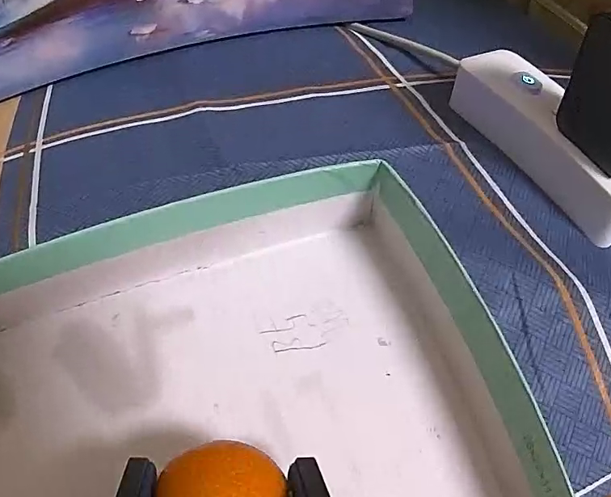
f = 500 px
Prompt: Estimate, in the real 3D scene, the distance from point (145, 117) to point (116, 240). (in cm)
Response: They're about 11.0 centimeters apart.

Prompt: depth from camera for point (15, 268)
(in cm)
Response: Roughly 14.5 centimeters from the viewpoint.

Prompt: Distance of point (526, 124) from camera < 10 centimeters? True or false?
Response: false

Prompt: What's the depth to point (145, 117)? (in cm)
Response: About 24.0 centimeters.

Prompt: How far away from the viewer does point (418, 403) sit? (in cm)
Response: About 14.6 centimeters from the camera.

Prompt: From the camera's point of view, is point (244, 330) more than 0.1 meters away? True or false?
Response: true

